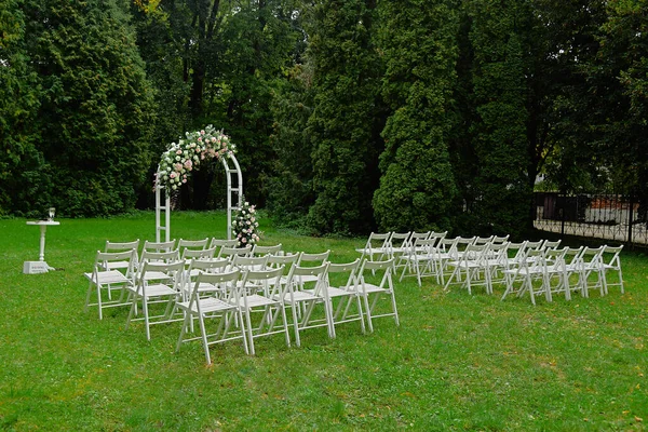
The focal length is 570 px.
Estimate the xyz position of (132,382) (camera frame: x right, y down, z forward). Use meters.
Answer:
(-1.62, 1.41, 4.82)

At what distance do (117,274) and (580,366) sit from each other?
5.65 m

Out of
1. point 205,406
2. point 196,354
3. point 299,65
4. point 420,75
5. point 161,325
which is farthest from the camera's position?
point 299,65

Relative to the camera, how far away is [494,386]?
193 inches

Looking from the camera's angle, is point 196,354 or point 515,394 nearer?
point 515,394

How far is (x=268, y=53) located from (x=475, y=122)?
15.7 meters

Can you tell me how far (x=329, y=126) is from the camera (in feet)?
59.1

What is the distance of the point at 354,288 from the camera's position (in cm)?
672

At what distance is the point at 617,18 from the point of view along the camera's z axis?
13.8 metres

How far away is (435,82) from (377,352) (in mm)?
12229

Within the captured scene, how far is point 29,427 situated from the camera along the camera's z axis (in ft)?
12.8

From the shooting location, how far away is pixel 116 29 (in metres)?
24.1

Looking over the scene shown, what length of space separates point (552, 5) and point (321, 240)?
31.5 ft

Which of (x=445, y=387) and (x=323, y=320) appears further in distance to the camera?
(x=323, y=320)

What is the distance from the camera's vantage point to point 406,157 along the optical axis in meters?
16.3

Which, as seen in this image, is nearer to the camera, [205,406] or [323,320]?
[205,406]

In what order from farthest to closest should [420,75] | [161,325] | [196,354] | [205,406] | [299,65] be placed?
[299,65], [420,75], [161,325], [196,354], [205,406]

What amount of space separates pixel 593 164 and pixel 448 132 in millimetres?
4723

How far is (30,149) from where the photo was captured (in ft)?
70.5

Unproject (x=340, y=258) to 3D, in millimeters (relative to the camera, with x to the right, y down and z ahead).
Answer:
(378, 964, 12867)

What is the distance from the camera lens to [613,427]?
4.15 m

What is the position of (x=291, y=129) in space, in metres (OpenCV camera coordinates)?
(-1.18, -3.12, 20.41)

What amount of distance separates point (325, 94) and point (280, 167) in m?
4.18
